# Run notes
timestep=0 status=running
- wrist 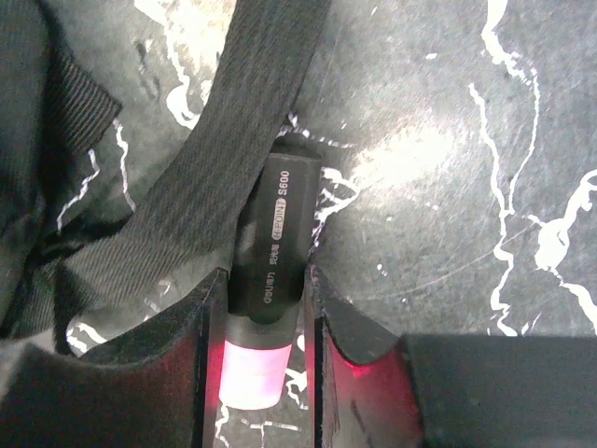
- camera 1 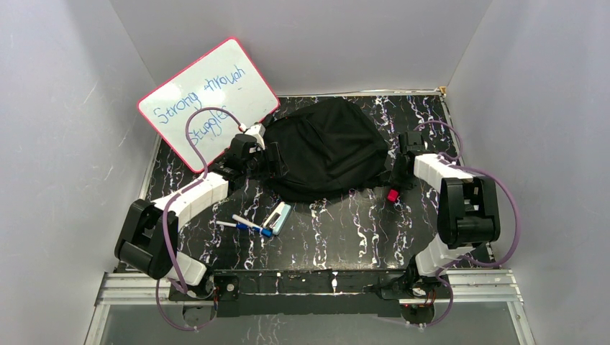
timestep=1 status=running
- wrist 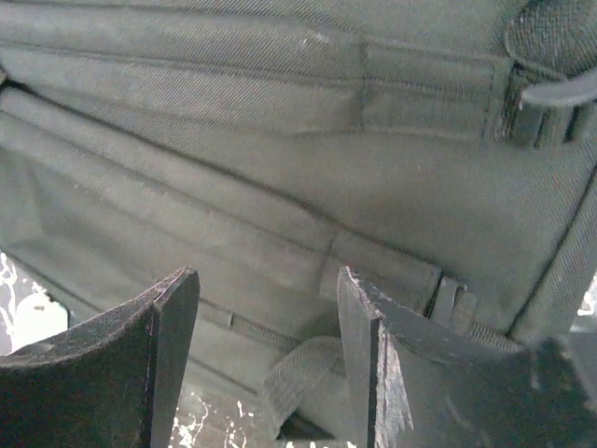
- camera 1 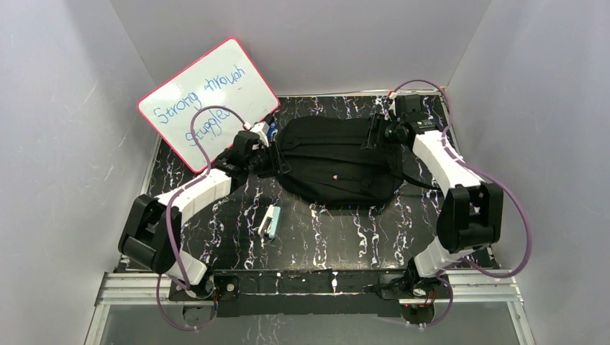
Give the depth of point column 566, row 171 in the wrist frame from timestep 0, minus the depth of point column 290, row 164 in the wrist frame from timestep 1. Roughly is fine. -2 inches
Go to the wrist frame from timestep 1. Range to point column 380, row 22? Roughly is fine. 6 inches
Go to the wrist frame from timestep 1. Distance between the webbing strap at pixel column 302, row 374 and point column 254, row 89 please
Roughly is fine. 6 inches
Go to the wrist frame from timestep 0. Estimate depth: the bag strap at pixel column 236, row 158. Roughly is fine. 5 inches
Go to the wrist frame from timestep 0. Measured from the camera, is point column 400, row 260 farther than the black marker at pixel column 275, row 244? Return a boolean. true
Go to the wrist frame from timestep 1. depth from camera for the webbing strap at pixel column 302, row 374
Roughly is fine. 9 inches
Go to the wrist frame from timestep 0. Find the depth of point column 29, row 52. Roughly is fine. 4 inches
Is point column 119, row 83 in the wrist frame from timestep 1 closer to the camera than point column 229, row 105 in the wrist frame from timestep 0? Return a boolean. false
